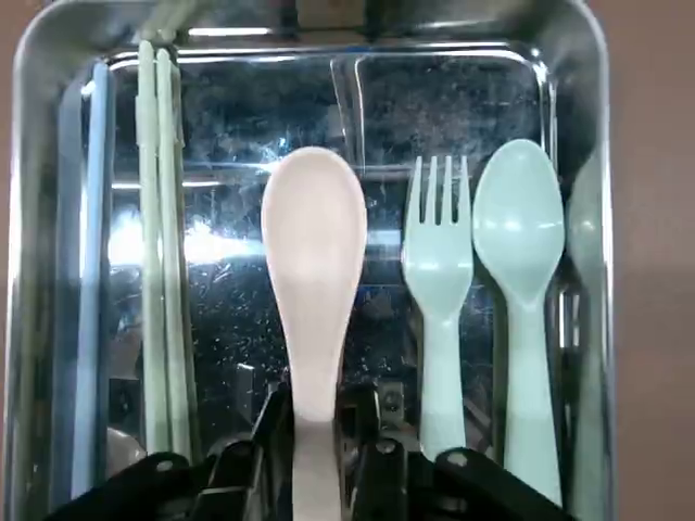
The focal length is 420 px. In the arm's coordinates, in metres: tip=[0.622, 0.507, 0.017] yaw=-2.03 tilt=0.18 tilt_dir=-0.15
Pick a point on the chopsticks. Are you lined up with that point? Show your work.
Chopsticks: pixel (158, 271)
Where the gripper would land: (325, 409)
Gap right in the image ≈ -0.065 m
Gap up in the image ≈ 0.053 m
Image right, in the arm's axes = (cos(yaw), sin(yaw)) = (cos(-2.03), sin(-2.03)) = (-0.443, -0.896)
Image up, in the arm's axes = (-sin(yaw), cos(yaw)) = (0.896, -0.443)
Move = gap right × image right + gap up × image up = -0.065 × (-0.443, -0.896) + 0.053 × (0.896, -0.443) = (0.076, 0.035) m
New position = tip + move = (0.622, 0.507) + (0.076, 0.035) = (0.698, 0.542) m
Distance to move = √(0.076² + 0.035²) = 0.084 m
Lined up (within 0.02 m)? 0.084 ≥ 0.02, so no
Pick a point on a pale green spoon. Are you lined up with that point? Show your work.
Pale green spoon: pixel (519, 228)
Where the gripper would land: (325, 409)
Gap right in the image ≈ 0.070 m
Gap up in the image ≈ 0.066 m
Image right, in the arm's axes = (cos(yaw), sin(yaw)) = (cos(-2.03), sin(-2.03)) = (-0.443, -0.896)
Image up, in the arm's axes = (-sin(yaw), cos(yaw)) = (0.896, -0.443)
Move = gap right × image right + gap up × image up = 0.070 × (-0.443, -0.896) + 0.066 × (0.896, -0.443) = (0.028, -0.092) m
New position = tip + move = (0.622, 0.507) + (0.028, -0.092) = (0.650, 0.415) m
Distance to move = √(0.028² + (-0.092)²) = 0.096 m
Lined up (within 0.02 m)? 0.096 ≥ 0.02, so no
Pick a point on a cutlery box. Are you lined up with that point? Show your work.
Cutlery box: pixel (33, 217)
Where the gripper would land: (325, 409)
Gap right in the image ≈ -0.107 m
Gap up in the image ≈ 0.072 m
Image right, in the arm's axes = (cos(yaw), sin(yaw)) = (cos(-2.03), sin(-2.03)) = (-0.443, -0.896)
Image up, in the arm's axes = (-sin(yaw), cos(yaw)) = (0.896, -0.443)
Move = gap right × image right + gap up × image up = -0.107 × (-0.443, -0.896) + 0.072 × (0.896, -0.443) = (0.112, 0.064) m
New position = tip + move = (0.622, 0.507) + (0.112, 0.064) = (0.734, 0.571) m
Distance to move = √(0.112² + 0.064²) = 0.129 m
Lined up (within 0.02 m)? 0.129 ≥ 0.02, so no
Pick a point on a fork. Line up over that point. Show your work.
Fork: pixel (438, 261)
Where the gripper would land: (325, 409)
Gap right in the image ≈ 0.041 m
Gap up in the image ≈ 0.055 m
Image right, in the arm's axes = (cos(yaw), sin(yaw)) = (cos(-2.03), sin(-2.03)) = (-0.443, -0.896)
Image up, in the arm's axes = (-sin(yaw), cos(yaw)) = (0.896, -0.443)
Move = gap right × image right + gap up × image up = 0.041 × (-0.443, -0.896) + 0.055 × (0.896, -0.443) = (0.031, -0.061) m
New position = tip + move = (0.622, 0.507) + (0.031, -0.061) = (0.653, 0.446) m
Distance to move = √(0.031² + (-0.061)²) = 0.068 m
Lined up already (within 0.02 m)? 0.068 ≥ 0.02, so no
